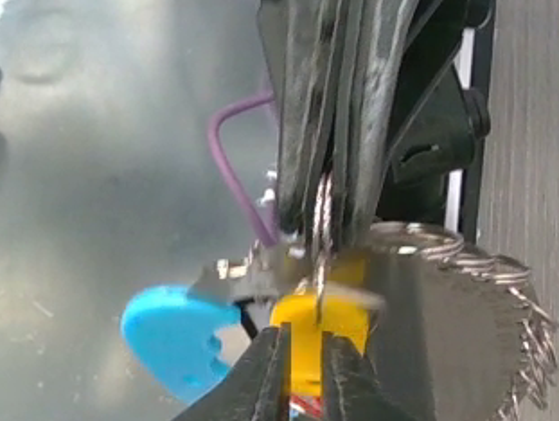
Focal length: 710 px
depth at the point at 439,285: 16.3 centimeters.
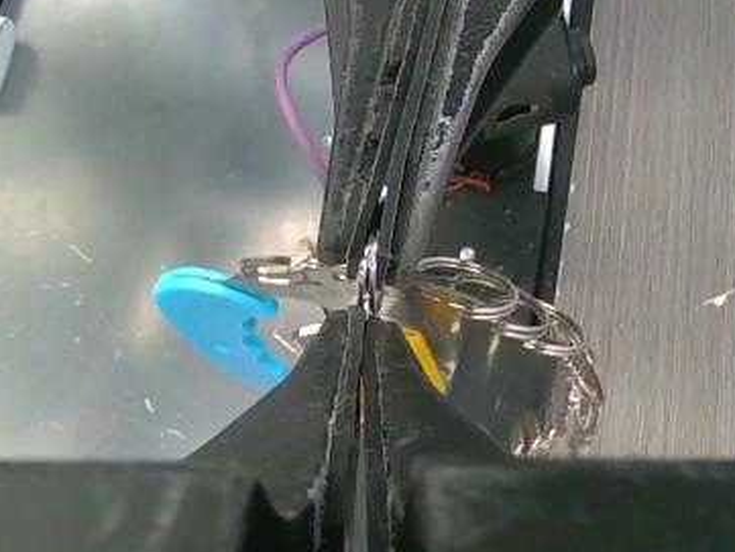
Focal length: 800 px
depth at the point at 685,269: 50.0 centimeters.
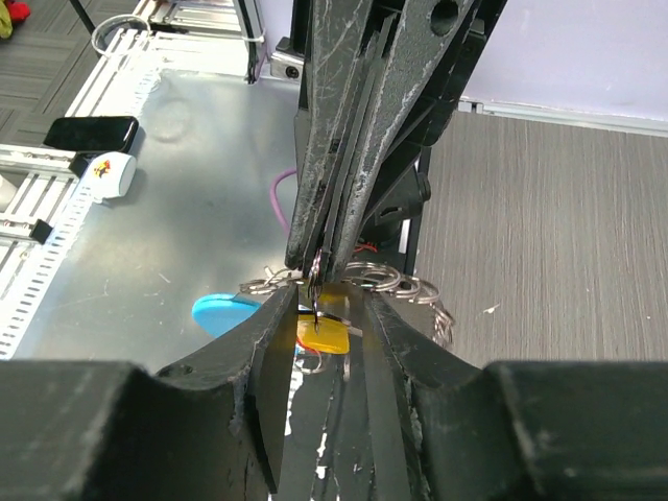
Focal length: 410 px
depth at the point at 142,67: 71.3 centimeters.
